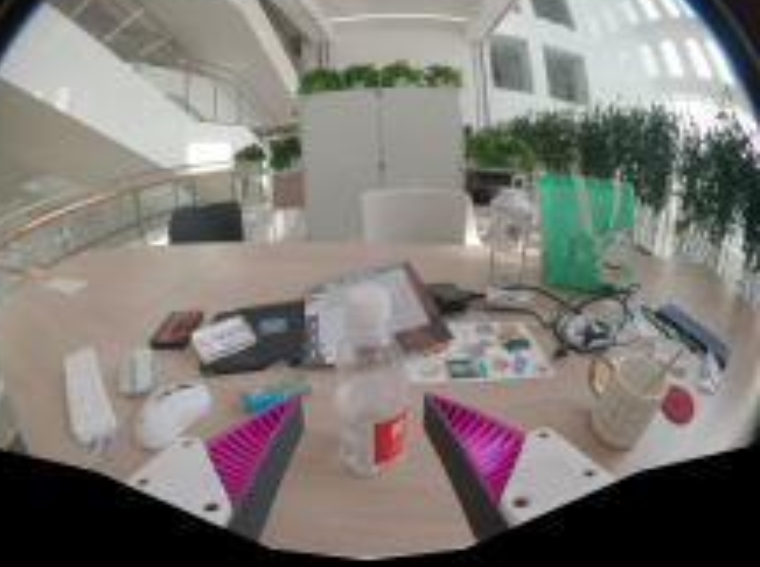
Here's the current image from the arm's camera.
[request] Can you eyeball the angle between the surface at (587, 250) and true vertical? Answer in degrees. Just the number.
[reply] 1
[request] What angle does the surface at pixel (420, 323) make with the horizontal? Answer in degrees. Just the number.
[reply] 16
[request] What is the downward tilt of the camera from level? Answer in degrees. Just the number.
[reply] 23
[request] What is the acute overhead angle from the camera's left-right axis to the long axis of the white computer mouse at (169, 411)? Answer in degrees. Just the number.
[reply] 70
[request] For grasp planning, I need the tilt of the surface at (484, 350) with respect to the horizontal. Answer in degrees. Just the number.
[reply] 1
